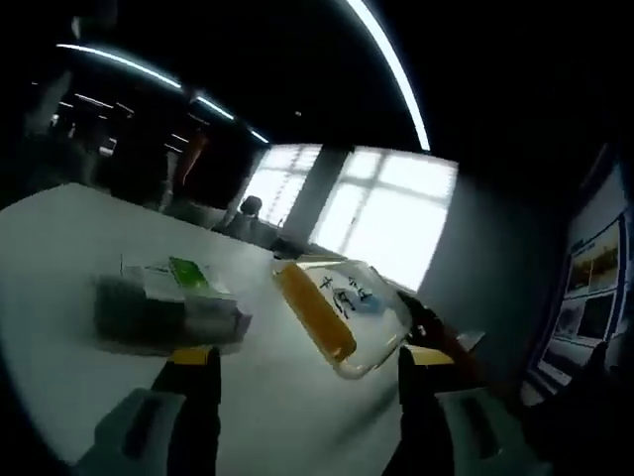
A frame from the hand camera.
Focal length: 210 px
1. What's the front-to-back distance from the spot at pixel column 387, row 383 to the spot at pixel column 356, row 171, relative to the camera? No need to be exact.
~271cm
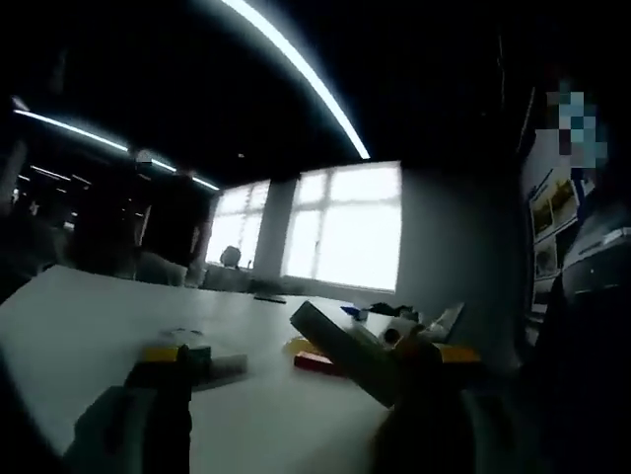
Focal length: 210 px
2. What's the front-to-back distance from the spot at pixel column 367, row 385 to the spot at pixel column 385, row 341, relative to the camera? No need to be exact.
~16cm
